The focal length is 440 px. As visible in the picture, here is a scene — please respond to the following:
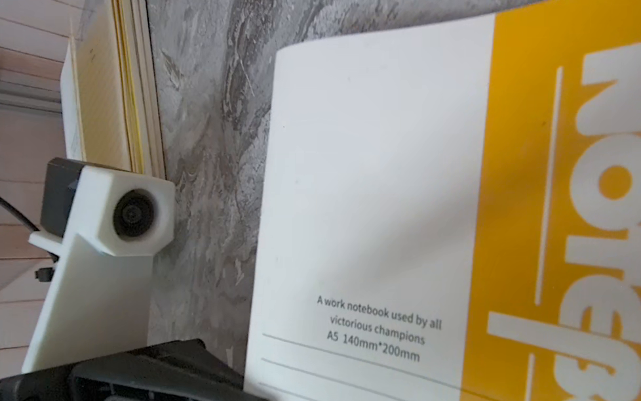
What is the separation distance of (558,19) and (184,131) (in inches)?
10.61

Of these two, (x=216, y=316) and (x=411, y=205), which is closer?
(x=411, y=205)

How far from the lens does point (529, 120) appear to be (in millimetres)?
107

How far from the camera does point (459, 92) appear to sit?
4.87 inches

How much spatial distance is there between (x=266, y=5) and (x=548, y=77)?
161mm

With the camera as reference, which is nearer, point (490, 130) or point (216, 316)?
point (490, 130)

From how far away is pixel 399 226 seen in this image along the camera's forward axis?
0.135 metres

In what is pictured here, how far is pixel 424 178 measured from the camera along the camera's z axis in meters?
0.130

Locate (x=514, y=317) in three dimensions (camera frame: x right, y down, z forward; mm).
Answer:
(50, 28, 106)

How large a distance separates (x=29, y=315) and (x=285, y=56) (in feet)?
2.502

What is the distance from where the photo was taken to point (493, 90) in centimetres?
11.5

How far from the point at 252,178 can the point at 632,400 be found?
0.627 ft

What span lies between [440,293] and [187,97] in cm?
25.4

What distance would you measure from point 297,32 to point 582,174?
14.4 cm

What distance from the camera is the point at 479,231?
11.5cm

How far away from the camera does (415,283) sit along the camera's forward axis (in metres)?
0.129

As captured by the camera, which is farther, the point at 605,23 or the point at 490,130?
the point at 490,130

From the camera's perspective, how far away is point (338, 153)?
0.517 ft

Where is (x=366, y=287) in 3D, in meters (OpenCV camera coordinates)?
(0.015, 0.027, 0.142)

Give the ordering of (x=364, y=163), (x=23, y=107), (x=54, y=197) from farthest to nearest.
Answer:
1. (x=23, y=107)
2. (x=54, y=197)
3. (x=364, y=163)

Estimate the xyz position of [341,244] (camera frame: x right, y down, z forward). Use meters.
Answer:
(0.008, 0.015, 0.151)

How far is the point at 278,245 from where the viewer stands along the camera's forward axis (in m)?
0.173

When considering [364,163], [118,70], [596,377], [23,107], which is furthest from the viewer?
[23,107]
